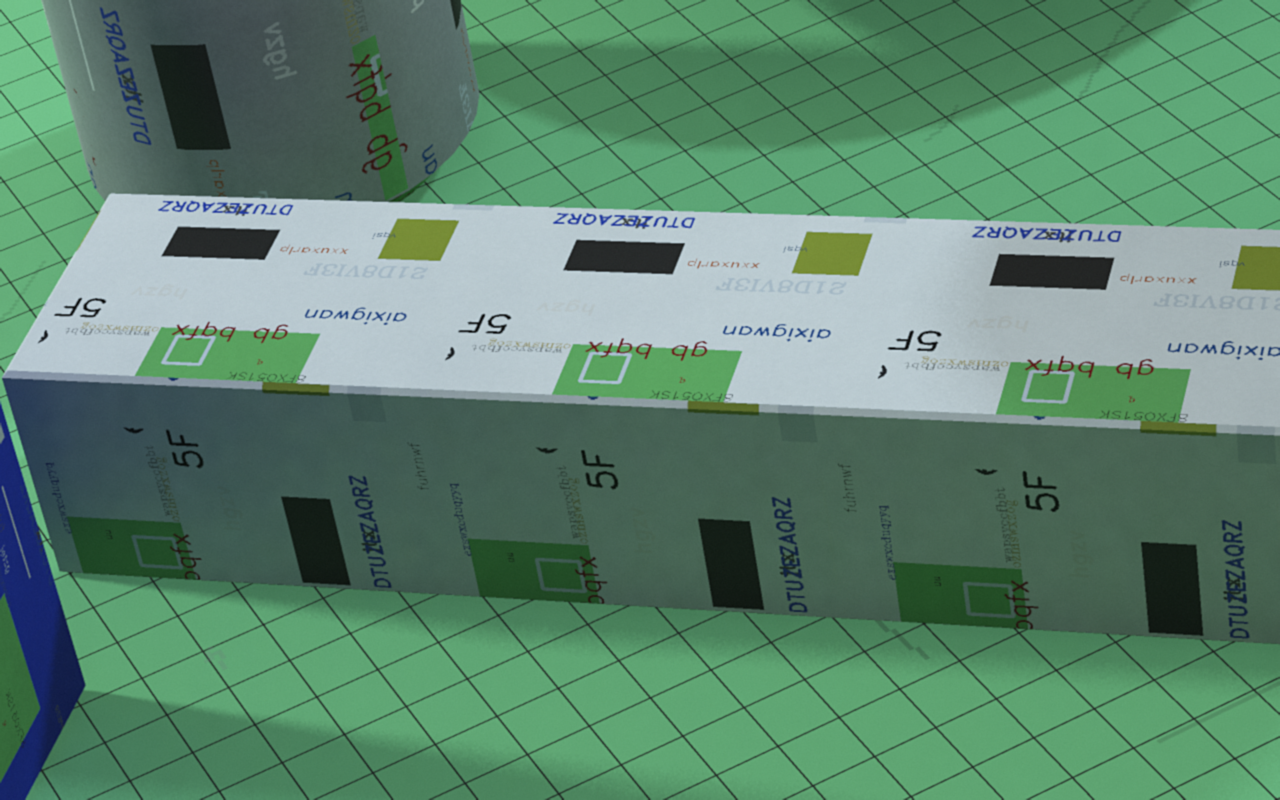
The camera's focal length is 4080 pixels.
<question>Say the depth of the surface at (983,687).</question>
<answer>56.4 centimetres</answer>
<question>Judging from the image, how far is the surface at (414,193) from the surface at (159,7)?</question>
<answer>6.2 centimetres</answer>
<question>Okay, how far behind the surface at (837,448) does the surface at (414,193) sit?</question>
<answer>12.1 centimetres</answer>
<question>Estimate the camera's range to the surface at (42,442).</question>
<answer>59.7 centimetres</answer>
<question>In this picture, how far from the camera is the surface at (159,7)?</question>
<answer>64.0 centimetres</answer>
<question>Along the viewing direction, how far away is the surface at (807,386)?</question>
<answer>56.0 centimetres</answer>
